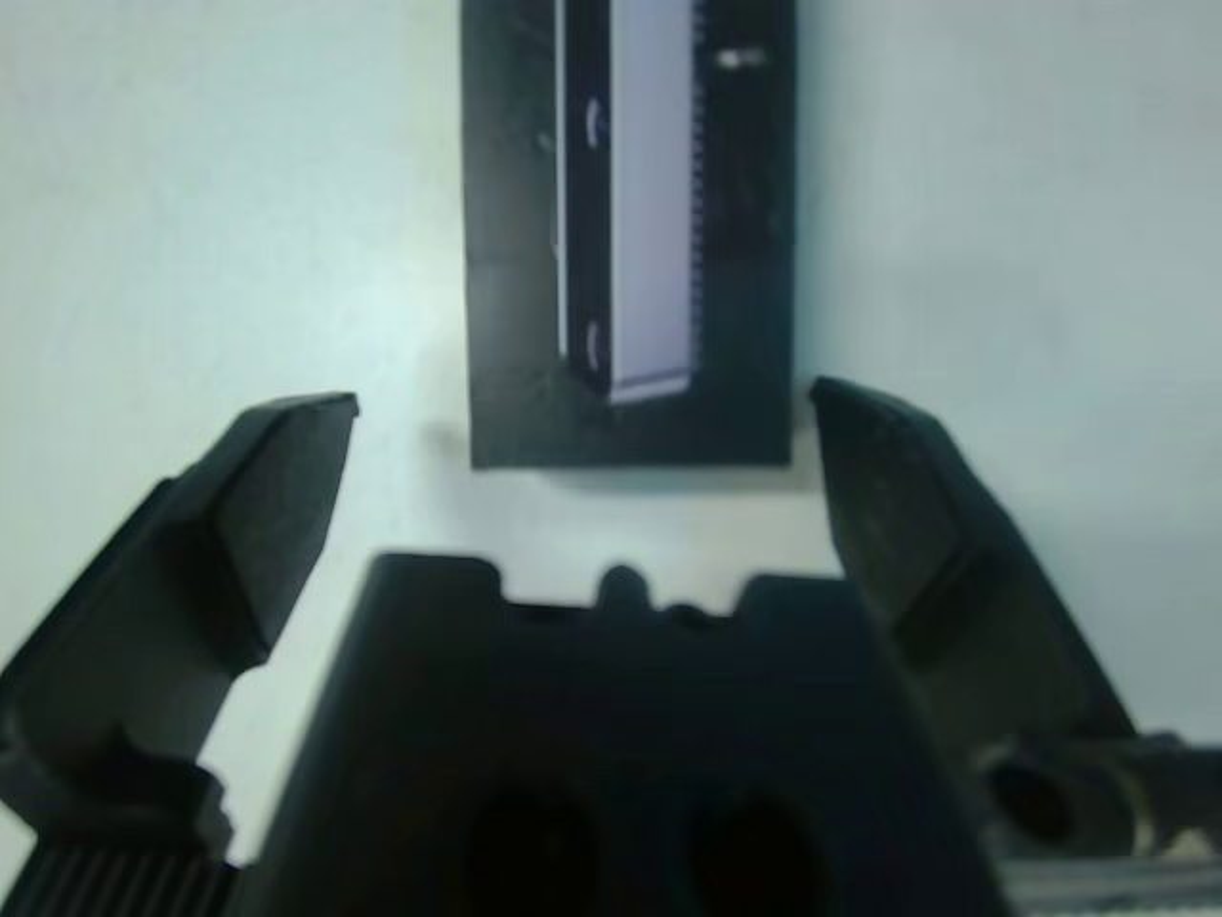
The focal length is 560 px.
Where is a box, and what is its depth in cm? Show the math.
Position in the image: (631, 123)
Edge pixels: (466, 234), (793, 234)
Size in the image = 793 - 466 = 327 px
Real size ≈ 5.4 cm
Distance from the camera = focal length × real size / size in the image = 560 × 5.4 / 327 = 9.2 cm
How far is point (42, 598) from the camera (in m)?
0.14
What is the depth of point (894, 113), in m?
0.10
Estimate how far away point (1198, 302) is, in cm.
9.1
